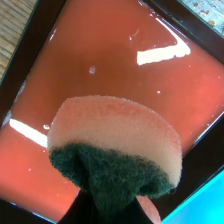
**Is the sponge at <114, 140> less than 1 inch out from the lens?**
No.

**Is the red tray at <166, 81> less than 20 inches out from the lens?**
Yes.

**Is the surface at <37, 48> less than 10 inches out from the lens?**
Yes.

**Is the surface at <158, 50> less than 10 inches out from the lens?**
Yes.

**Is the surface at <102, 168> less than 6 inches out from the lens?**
Yes.

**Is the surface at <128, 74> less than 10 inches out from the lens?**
Yes.

